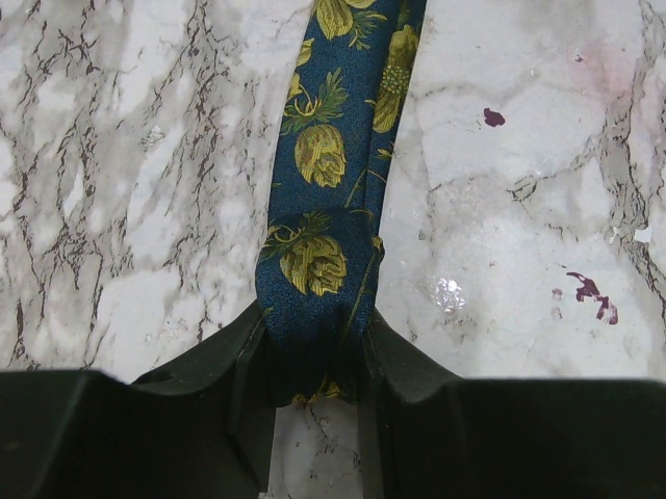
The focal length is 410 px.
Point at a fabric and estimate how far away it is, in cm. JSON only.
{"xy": [317, 267], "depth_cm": 11.5}
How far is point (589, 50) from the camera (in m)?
0.179
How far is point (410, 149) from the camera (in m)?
0.167
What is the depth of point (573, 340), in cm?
15.4
